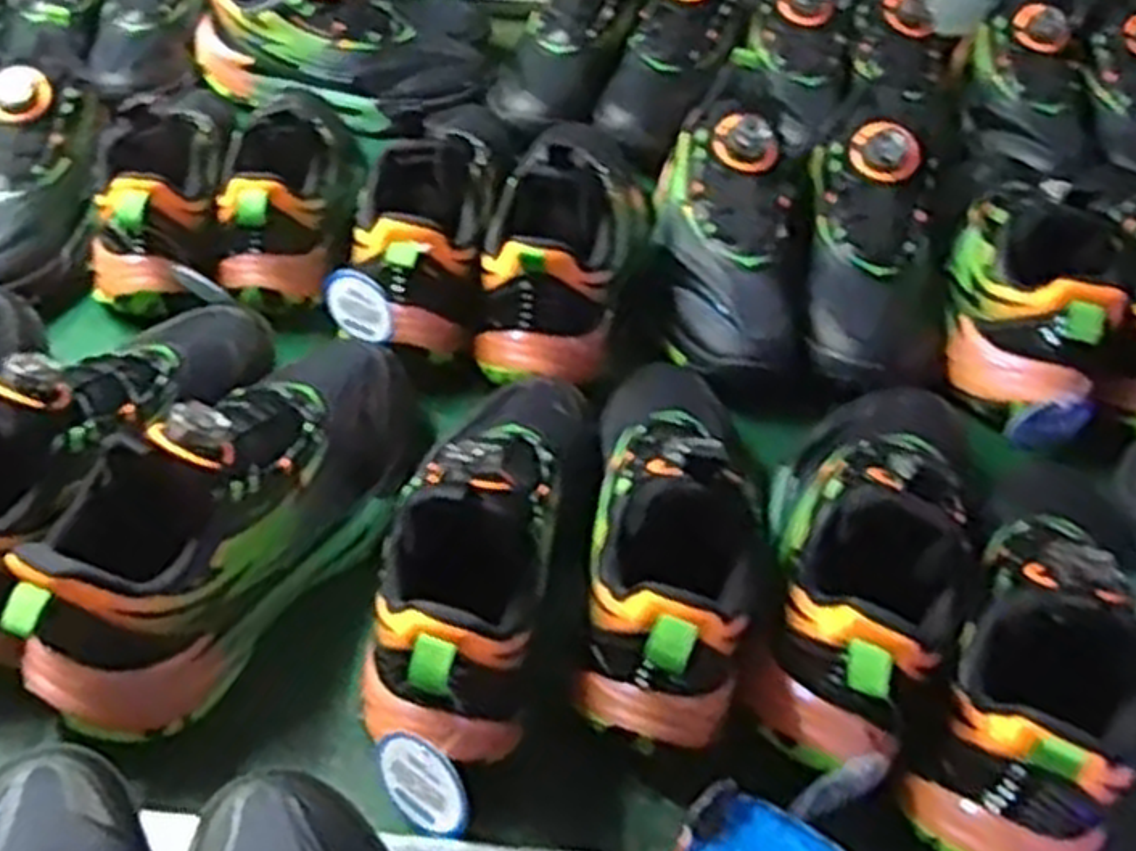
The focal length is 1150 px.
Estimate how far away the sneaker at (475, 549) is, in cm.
57.3
